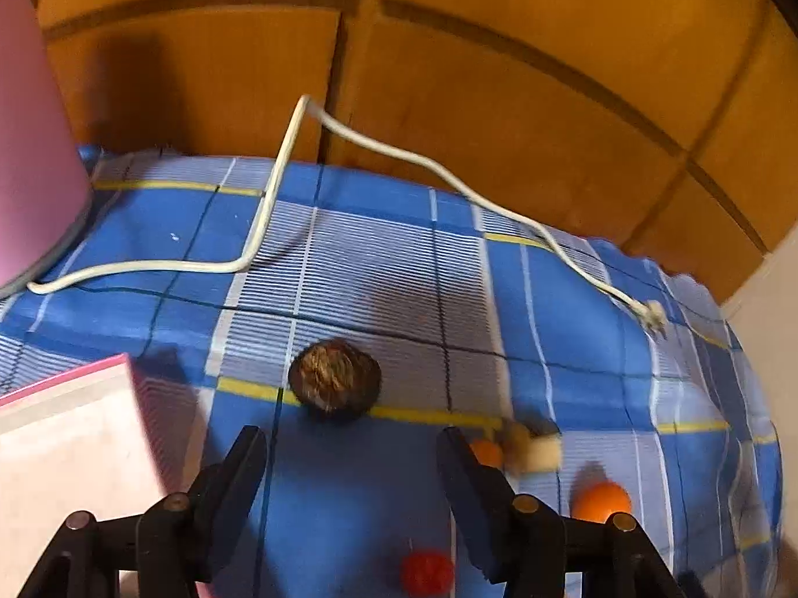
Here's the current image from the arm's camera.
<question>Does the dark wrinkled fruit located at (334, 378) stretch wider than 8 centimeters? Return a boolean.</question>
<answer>False</answer>
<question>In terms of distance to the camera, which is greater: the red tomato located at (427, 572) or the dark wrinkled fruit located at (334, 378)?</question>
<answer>The dark wrinkled fruit.</answer>
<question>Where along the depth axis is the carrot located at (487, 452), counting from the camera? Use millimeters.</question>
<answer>169 millimeters.</answer>
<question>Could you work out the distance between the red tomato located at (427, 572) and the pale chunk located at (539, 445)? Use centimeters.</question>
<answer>8.8 centimeters.</answer>
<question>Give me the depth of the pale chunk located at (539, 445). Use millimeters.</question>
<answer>165 millimeters.</answer>
